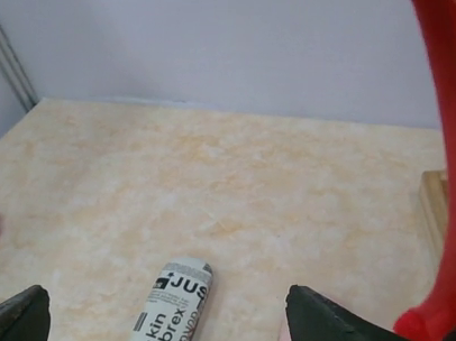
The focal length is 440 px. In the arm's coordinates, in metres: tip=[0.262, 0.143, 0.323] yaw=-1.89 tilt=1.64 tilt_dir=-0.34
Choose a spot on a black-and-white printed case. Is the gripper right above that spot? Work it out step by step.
Black-and-white printed case: pixel (169, 321)
Going straight down, the gripper lands: below the image
Error right in the image ≈ -0.073 m
Error up in the image ≈ 0.172 m
Image right, in the arm's axes = (cos(yaw), sin(yaw)) = (cos(-1.89), sin(-1.89)) = (-0.314, -0.949)
Image up, in the arm's axes = (-sin(yaw), cos(yaw)) = (0.949, -0.314)
Move = error right × image right + error up × image up = -0.073 × (-0.314, -0.949) + 0.172 × (0.949, -0.314) = (0.186, 0.015) m
New position = tip + move = (0.262, 0.143) + (0.186, 0.015) = (0.448, 0.158) m
Distance to move = √(0.186² + 0.015²) = 0.187 m
Lined up (within 0.02 m)? 0.187 ≥ 0.02, so no
